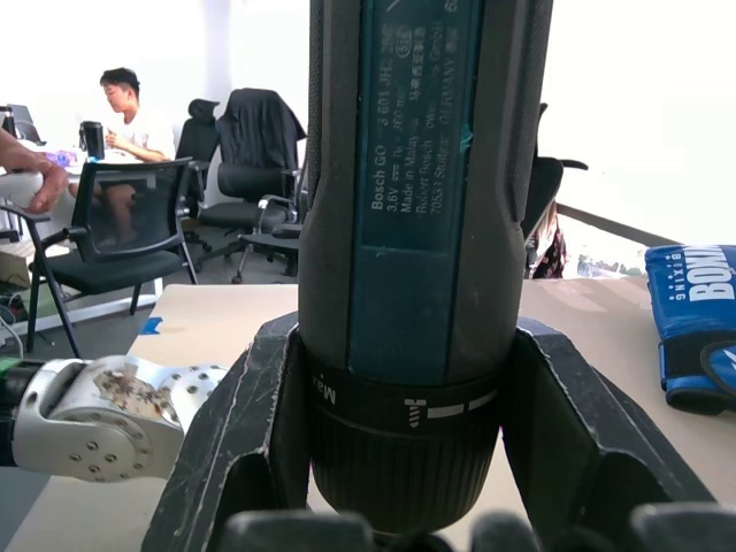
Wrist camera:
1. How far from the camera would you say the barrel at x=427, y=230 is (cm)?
Maybe 6.3 cm.
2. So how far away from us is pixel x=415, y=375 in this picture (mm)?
Estimated at 68 mm.
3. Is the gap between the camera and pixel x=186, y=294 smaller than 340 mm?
No
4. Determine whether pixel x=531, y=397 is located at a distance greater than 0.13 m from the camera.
No
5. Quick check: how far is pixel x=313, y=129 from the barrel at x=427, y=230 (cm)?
That's roughly 2.3 cm.
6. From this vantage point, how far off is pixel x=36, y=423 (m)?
Looks like 0.224 m.
